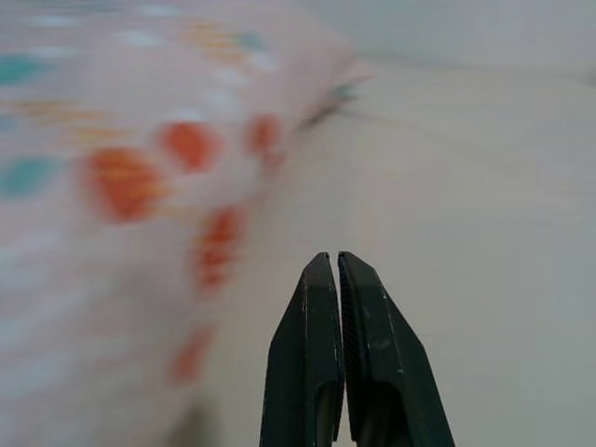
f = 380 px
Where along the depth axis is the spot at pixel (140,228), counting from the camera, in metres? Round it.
0.15 m

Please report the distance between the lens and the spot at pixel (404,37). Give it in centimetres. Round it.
87 cm

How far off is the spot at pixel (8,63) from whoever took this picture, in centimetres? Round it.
16 cm

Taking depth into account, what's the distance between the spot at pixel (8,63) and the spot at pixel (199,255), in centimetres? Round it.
12 cm

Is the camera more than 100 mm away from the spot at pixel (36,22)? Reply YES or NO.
YES

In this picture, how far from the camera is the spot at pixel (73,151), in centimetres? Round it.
14 cm

